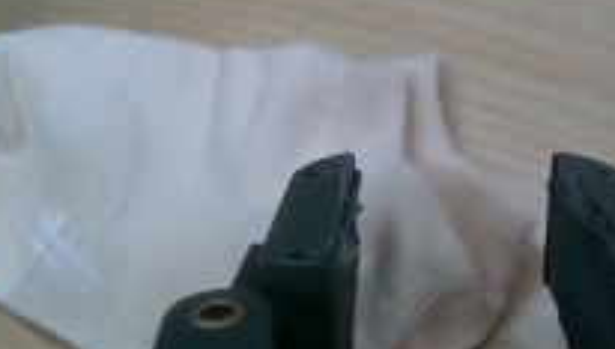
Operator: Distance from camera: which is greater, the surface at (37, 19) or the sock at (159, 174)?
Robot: surface at (37, 19)
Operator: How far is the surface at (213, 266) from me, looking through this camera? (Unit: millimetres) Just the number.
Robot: 151
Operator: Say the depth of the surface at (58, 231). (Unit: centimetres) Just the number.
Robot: 18.5
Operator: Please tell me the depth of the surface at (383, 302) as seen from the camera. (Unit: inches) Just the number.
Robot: 4.5
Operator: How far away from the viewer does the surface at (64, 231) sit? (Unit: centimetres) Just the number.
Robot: 18.4
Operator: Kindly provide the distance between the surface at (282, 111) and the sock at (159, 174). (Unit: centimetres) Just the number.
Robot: 3.7
